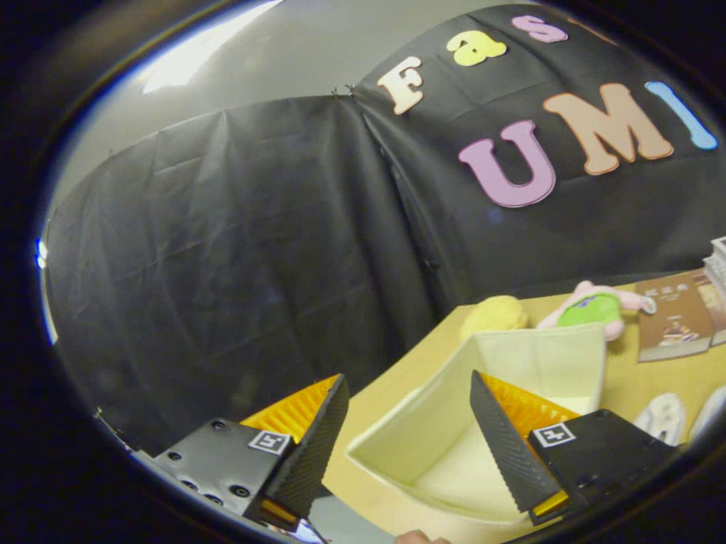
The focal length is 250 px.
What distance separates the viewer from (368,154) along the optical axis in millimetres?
1041

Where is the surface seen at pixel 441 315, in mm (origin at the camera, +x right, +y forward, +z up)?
(357, 1087, -231)

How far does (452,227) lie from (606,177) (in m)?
0.690

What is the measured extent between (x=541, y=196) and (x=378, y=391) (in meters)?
0.887

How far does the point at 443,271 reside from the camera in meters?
1.105

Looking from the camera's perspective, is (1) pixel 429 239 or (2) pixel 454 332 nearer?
(2) pixel 454 332

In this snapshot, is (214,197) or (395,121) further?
(395,121)

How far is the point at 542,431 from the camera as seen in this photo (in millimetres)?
51

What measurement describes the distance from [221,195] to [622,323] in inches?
46.46

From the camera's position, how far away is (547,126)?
1.651 feet

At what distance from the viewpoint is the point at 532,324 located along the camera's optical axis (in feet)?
1.714

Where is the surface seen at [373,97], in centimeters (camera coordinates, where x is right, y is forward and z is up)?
(-0.7, 99.4, 105.6)

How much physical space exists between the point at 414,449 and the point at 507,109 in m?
1.074

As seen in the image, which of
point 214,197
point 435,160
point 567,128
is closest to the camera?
point 567,128

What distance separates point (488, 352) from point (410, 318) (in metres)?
0.718

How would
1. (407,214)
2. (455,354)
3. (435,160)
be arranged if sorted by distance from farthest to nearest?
(407,214) > (435,160) > (455,354)

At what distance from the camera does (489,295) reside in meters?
0.983

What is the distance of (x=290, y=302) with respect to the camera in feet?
2.731

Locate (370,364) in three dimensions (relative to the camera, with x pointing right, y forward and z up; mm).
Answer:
(17, 924, -419)

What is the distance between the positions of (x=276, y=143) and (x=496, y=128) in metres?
0.867

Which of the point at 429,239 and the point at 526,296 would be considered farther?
the point at 429,239

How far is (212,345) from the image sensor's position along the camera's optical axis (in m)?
0.686

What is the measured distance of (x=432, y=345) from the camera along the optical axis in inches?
29.45
